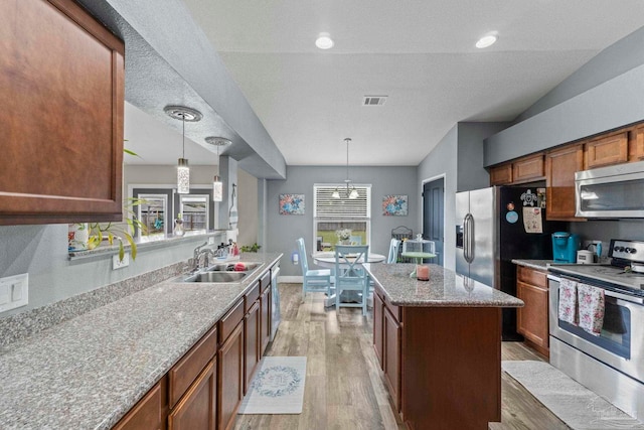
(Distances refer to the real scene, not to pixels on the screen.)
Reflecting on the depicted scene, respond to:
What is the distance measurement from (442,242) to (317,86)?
3.15 meters

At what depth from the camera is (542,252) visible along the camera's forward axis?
11.1ft

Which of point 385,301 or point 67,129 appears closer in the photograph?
point 67,129

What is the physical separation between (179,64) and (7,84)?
2.96 feet

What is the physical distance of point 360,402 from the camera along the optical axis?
2.33 meters

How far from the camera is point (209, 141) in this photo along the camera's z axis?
2844 mm

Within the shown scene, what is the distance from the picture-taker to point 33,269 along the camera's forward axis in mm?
1257

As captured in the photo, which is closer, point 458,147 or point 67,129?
point 67,129

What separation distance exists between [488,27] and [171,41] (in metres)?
2.35

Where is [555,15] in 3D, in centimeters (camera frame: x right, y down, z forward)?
(176, -150, 238)

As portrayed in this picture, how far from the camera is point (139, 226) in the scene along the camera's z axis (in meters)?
1.81

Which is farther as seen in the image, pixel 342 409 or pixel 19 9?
pixel 342 409

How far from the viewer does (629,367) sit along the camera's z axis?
2135 mm

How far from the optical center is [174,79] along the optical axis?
1582 mm

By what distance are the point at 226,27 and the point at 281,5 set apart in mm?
500

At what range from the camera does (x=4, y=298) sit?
3.65 ft

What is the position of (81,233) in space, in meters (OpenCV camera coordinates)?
(-1.18, 0.09, 1.55)

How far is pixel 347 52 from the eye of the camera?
2.86 metres

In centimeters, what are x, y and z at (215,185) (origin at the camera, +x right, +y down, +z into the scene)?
(-88, -24, 262)

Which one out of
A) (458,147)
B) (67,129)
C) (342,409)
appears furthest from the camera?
(458,147)

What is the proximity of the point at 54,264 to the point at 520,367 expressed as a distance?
3.54 metres

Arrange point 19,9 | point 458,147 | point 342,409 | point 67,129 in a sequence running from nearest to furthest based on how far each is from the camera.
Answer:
point 19,9
point 67,129
point 342,409
point 458,147

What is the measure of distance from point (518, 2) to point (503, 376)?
294cm
